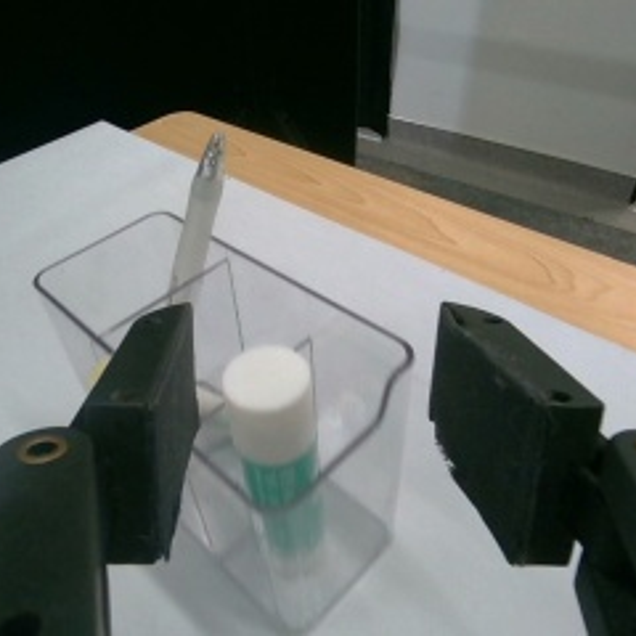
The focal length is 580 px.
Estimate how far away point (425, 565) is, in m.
0.21
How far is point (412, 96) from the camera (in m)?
1.77
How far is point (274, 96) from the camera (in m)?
1.36
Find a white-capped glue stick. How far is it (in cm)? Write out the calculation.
Location: (266, 377)
Edges: (264, 348), (282, 554)
Size in the image = sqrt((282 - 264)**2 + (554 - 348)**2) = 207 px
Actual size ~ 6.5 cm
Distance = focal length * actual size / size in the image = 580 * 6.5 / 207 = 18.2 cm
